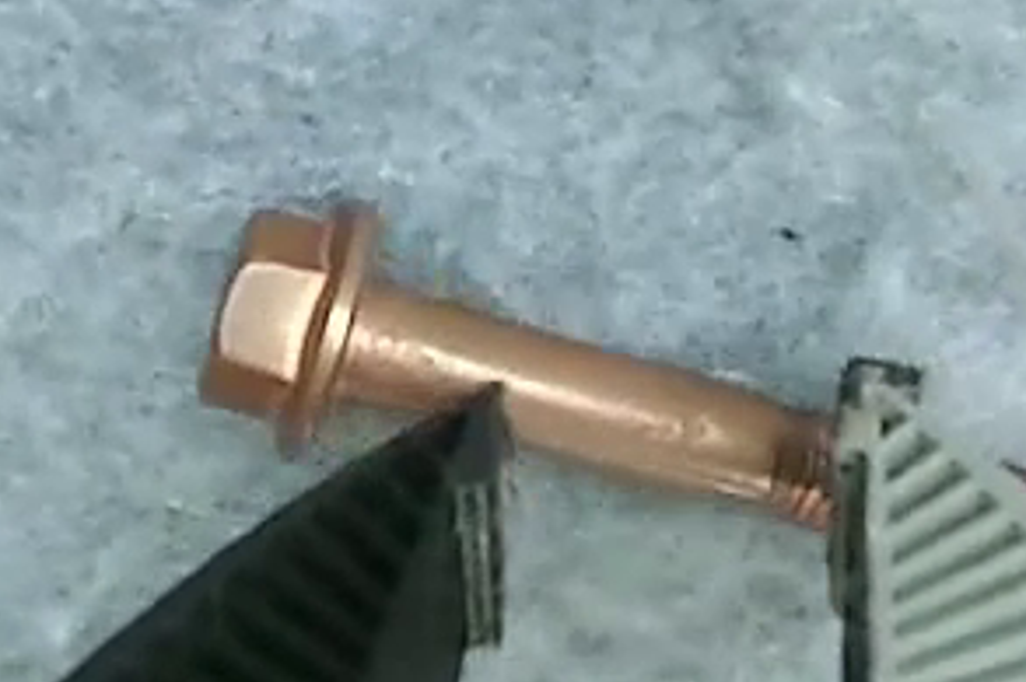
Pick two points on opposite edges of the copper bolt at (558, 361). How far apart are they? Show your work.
Physical size ~ 3.6 cm
Edge pixels: (217, 311), (750, 390)
Size in pixels = sqrt((750 - 217)**2 + (390 - 311)**2) = 539 px
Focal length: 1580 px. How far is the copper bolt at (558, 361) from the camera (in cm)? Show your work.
Distance from the camera = focal length * physical size / size in pixels = 1580 * 3.6 / 539 = 10.6 cm
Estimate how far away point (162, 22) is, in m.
0.093
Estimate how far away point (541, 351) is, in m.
0.105
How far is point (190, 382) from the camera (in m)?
0.110
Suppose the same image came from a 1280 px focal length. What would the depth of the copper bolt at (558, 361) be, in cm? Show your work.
Distance from the camera = focal length * physical size / size in pixels = 1280 * 3.6 / 539 = 8.5 cm
